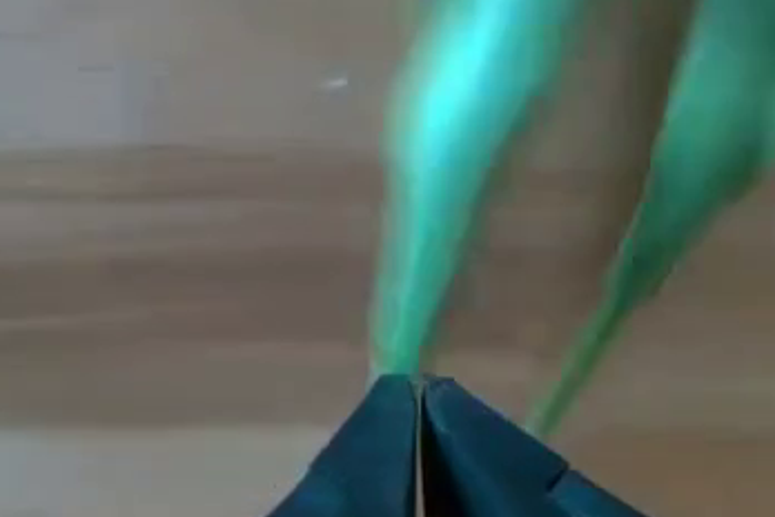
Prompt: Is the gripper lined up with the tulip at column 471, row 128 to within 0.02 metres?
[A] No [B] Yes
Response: A

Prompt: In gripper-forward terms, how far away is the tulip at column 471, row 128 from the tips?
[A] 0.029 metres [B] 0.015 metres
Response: A

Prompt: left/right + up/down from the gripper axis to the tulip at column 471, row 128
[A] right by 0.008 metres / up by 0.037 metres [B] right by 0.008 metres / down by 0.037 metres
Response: A

